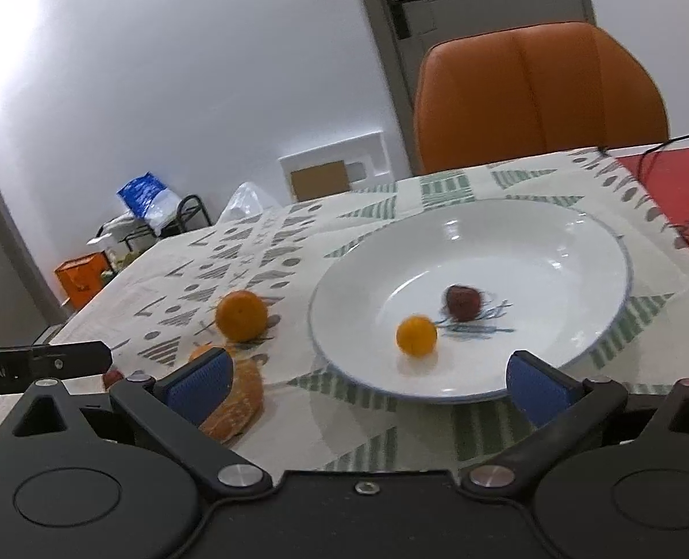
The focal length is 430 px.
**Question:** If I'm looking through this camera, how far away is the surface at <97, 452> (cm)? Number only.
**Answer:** 5.8

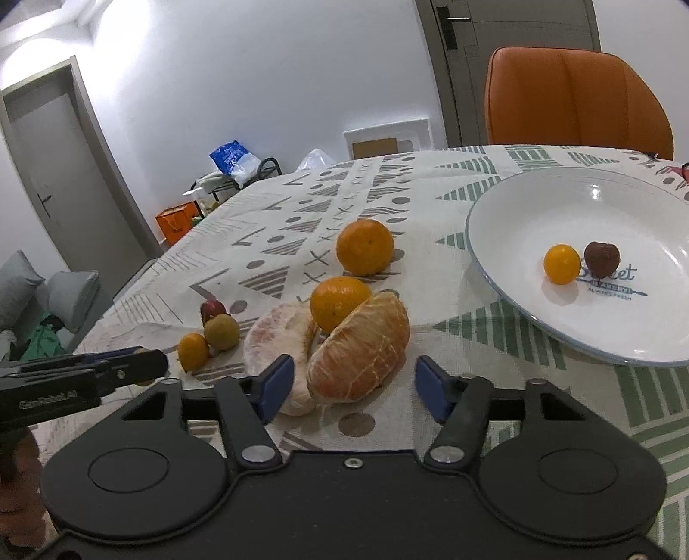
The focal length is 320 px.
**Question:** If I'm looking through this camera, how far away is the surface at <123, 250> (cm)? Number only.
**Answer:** 219.9

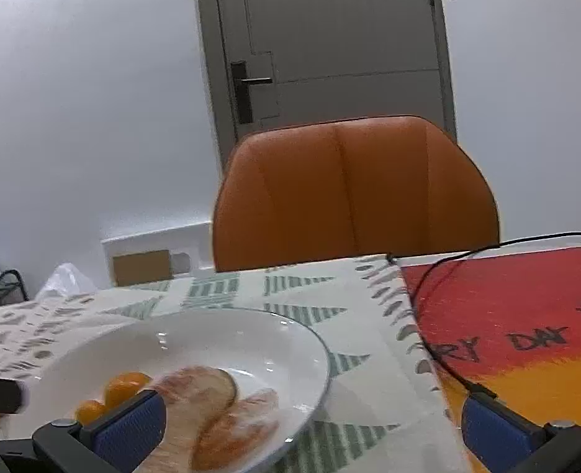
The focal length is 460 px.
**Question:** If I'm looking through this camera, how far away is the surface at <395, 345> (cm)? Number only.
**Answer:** 31.1

